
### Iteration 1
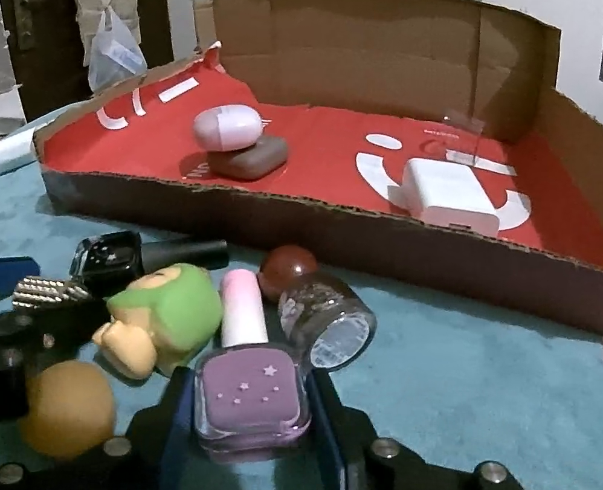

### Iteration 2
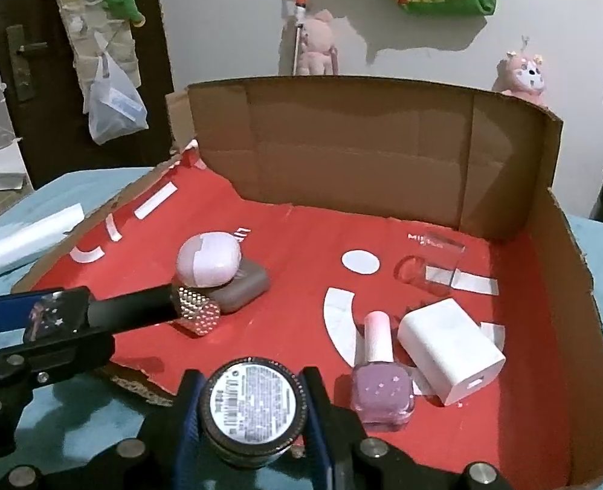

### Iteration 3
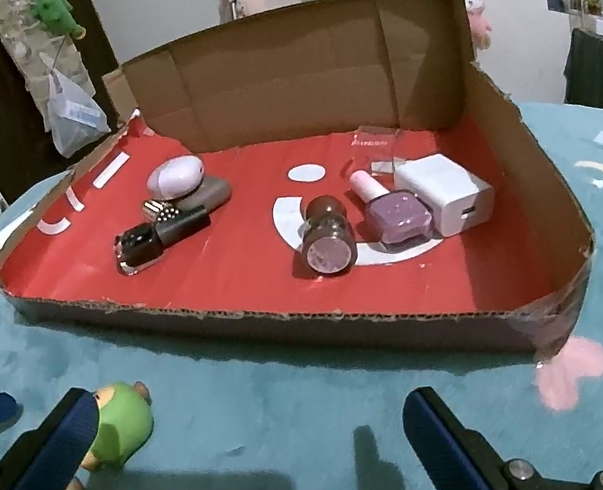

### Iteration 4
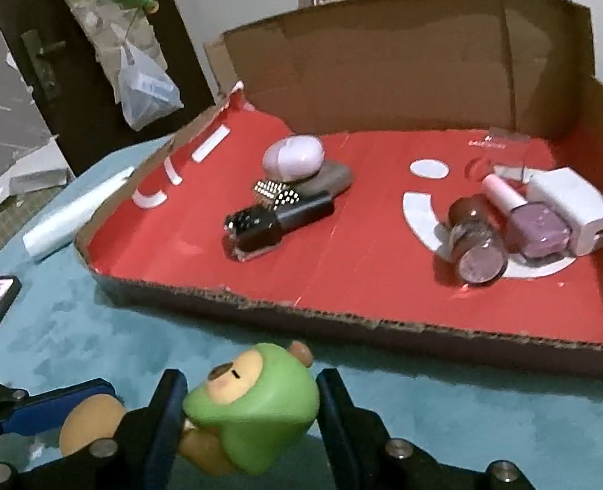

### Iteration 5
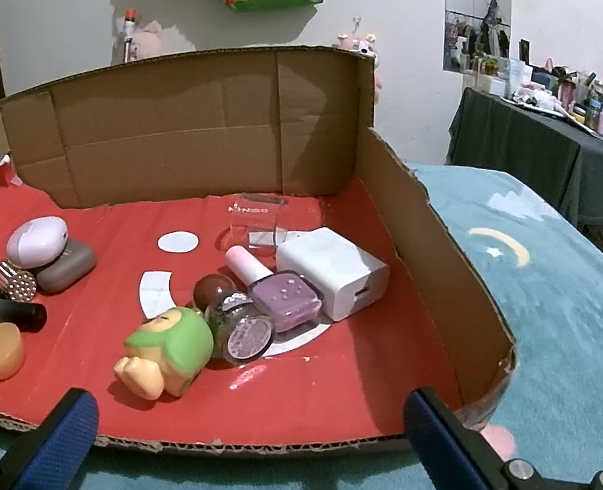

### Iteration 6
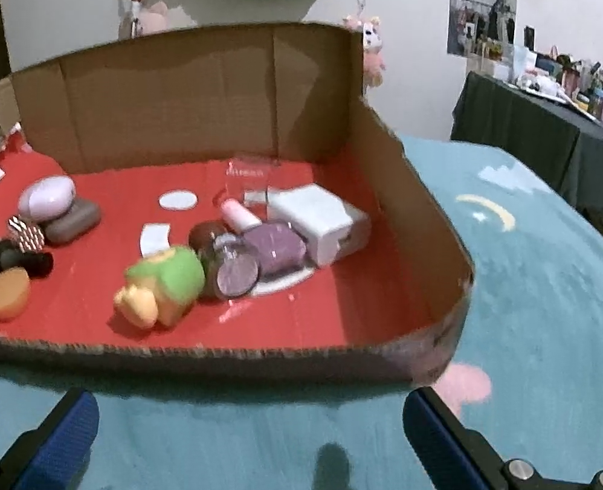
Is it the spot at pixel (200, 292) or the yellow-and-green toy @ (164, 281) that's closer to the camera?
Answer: yellow-and-green toy @ (164, 281)
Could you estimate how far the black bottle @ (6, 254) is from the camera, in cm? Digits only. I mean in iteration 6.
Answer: 19.9
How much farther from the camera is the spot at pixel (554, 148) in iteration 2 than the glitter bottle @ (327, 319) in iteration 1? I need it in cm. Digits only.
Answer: 12.3
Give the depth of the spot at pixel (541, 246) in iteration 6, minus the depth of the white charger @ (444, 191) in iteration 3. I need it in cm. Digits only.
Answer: 6.0
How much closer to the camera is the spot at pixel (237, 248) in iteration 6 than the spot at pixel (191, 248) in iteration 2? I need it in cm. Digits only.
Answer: 6.0
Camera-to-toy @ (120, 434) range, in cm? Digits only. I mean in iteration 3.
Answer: 13.1
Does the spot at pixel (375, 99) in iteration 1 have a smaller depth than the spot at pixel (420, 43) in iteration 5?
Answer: yes
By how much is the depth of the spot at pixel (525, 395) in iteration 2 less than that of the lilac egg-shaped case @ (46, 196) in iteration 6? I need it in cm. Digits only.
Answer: 3.9
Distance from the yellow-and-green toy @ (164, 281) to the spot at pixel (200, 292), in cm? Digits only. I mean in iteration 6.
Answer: 2.8
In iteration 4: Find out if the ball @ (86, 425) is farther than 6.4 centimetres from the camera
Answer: yes
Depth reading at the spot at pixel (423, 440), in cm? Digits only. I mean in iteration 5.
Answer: 9.1
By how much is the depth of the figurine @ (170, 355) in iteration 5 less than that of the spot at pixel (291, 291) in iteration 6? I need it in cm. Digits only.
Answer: 6.7
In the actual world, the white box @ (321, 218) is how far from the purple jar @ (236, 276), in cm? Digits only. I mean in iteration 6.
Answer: 6.7
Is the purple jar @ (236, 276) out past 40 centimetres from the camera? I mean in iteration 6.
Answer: no
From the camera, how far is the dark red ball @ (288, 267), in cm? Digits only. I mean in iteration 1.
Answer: 14.6
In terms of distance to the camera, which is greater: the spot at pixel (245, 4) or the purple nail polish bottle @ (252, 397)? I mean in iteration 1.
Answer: spot at pixel (245, 4)
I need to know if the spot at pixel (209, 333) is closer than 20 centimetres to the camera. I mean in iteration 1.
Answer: yes
